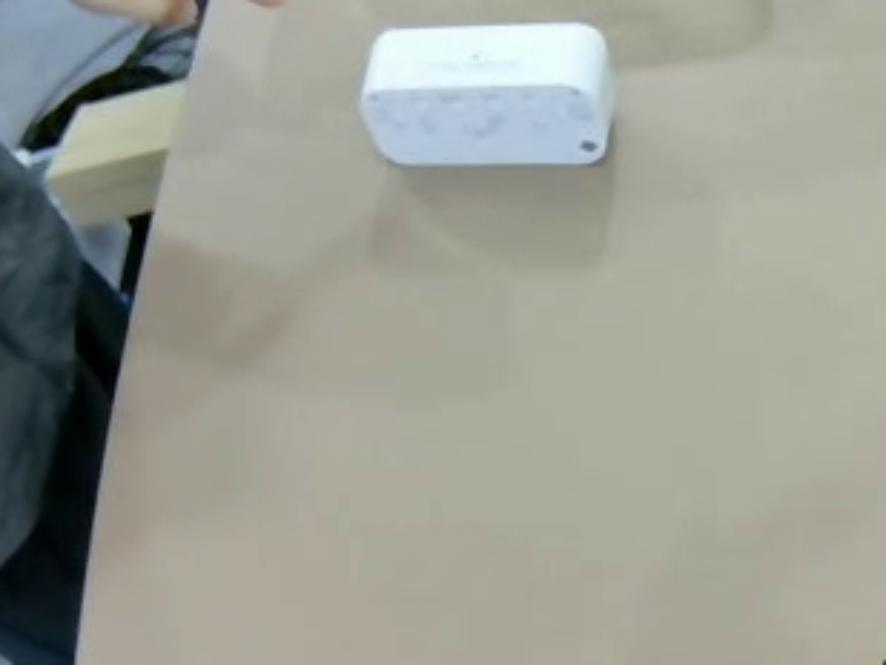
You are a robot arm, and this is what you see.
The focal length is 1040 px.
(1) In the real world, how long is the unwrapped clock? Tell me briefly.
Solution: Maybe 136 millimeters.
